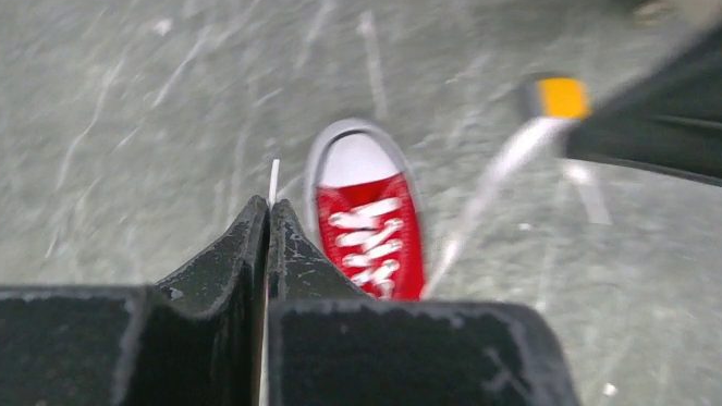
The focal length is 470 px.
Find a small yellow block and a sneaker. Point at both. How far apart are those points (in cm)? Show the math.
Small yellow block: at (563, 96), depth ~ 40.8 cm
Sneaker: at (362, 214), depth ~ 36.1 cm
Difference in the image plane ~ 20.7 cm
Depth difference = 40.8 - 36.1 = 4.7 cm
Total distance = sqrt(difference in the image plane**2 + depth difference**2) = sqrt(20.7**2 + 4.7**2) = 21.2 cm
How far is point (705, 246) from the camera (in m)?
0.429
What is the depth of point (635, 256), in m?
0.423
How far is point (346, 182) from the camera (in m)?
0.361
